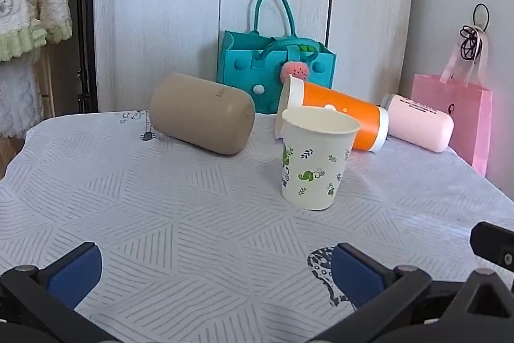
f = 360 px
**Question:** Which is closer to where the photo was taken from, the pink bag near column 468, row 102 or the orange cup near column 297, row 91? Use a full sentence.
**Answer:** Between the pink bag near column 468, row 102 and the orange cup near column 297, row 91, the one that comes first in depth is the orange cup.

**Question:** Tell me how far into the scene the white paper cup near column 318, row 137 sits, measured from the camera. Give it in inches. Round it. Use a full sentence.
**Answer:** The range from the camera to the white paper cup near column 318, row 137 is 11 inches.

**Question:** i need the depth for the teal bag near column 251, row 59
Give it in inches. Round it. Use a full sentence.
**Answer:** The distance between the lens and the teal bag near column 251, row 59 is 32 inches.

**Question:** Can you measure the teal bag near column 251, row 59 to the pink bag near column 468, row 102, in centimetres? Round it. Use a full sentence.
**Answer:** The distance from the teal bag near column 251, row 59 to the pink bag near column 468, row 102 is 60 centimetres.

